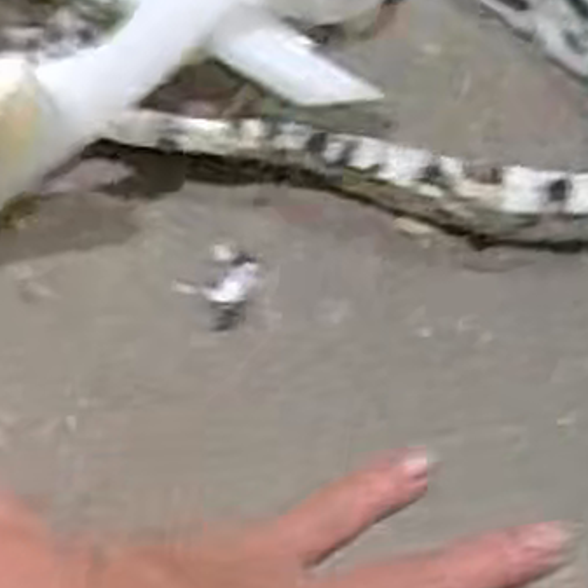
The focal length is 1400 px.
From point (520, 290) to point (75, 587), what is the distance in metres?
0.31

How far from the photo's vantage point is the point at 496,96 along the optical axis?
2.145ft

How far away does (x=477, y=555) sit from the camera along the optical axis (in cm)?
39.4

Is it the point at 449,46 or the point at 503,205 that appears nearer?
the point at 503,205

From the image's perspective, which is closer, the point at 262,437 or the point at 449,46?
the point at 262,437

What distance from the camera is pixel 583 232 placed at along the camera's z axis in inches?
23.62

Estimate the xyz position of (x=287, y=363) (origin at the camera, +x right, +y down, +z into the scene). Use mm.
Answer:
(-3, 27, 564)

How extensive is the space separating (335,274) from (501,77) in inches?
5.56

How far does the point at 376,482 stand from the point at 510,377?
0.17 m

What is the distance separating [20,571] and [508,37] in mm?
426

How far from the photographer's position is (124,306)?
1.874ft

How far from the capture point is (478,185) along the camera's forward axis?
0.57 m

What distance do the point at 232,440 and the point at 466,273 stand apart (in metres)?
0.13

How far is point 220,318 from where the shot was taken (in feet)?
1.88

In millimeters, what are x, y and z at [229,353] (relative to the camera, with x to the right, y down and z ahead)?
(-26, 23, 566)

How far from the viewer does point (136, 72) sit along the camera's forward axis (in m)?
0.55

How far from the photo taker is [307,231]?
600 mm

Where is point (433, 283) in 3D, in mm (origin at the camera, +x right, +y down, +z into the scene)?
(59, -5, 591)

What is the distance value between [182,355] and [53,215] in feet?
0.30

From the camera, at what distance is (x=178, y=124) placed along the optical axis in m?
0.58
